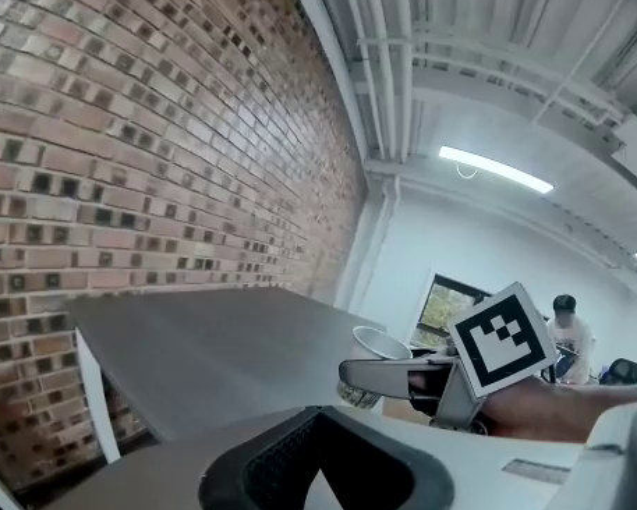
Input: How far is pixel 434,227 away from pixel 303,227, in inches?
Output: Approx. 90 in
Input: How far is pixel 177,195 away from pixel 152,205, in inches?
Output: Approx. 4 in
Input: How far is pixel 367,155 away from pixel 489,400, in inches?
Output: Approx. 119 in
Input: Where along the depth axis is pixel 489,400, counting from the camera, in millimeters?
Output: Approx. 104 mm
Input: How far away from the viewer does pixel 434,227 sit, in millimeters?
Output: Approx. 2967 mm
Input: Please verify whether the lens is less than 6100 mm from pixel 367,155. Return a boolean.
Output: True
